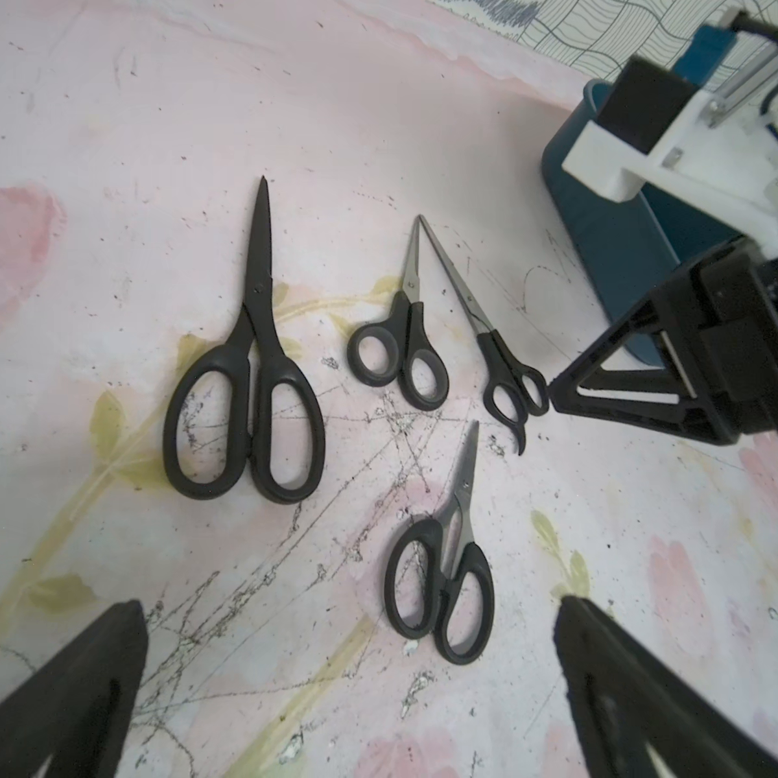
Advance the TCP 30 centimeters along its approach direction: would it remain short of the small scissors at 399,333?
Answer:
no
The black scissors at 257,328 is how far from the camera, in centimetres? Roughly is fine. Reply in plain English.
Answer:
In camera coordinates, the black scissors at 257,328 has a depth of 21 centimeters.
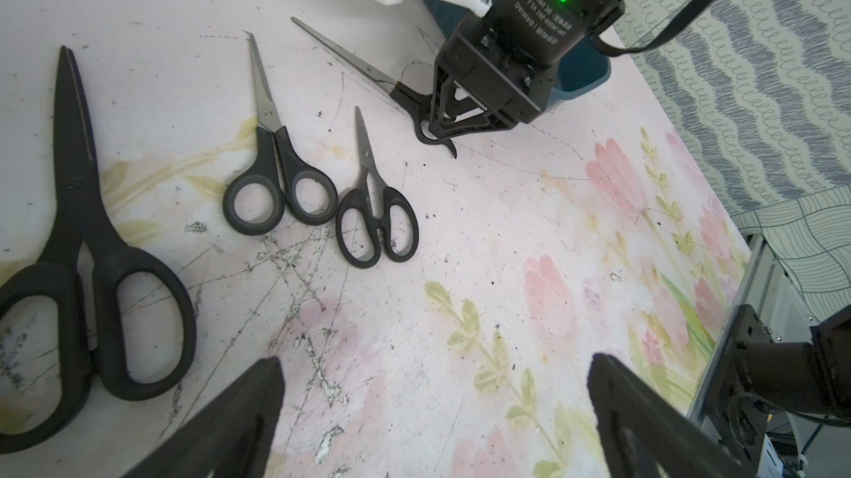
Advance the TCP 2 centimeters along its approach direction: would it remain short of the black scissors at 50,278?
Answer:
yes
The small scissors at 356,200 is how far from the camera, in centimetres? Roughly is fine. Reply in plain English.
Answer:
In camera coordinates, the small scissors at 356,200 has a depth of 23 centimeters.
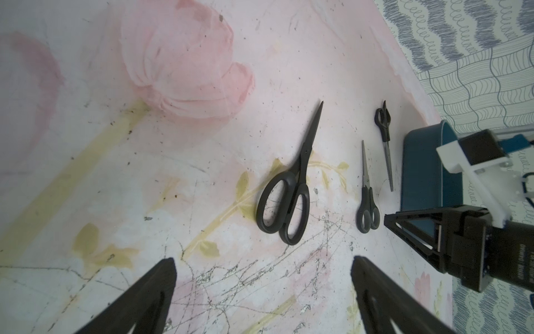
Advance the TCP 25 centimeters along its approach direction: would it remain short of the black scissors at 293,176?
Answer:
no
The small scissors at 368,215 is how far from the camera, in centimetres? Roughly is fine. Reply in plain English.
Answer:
In camera coordinates, the small scissors at 368,215 has a depth of 30 centimeters.
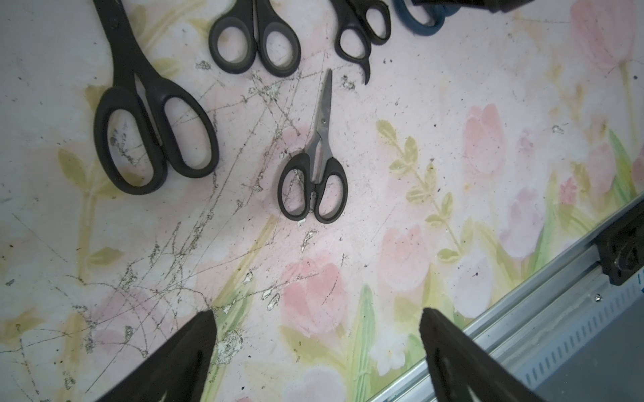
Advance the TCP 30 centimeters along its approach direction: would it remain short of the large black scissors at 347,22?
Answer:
no
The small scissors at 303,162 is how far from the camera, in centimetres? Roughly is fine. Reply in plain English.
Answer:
In camera coordinates, the small scissors at 303,162 has a depth of 18 centimeters.
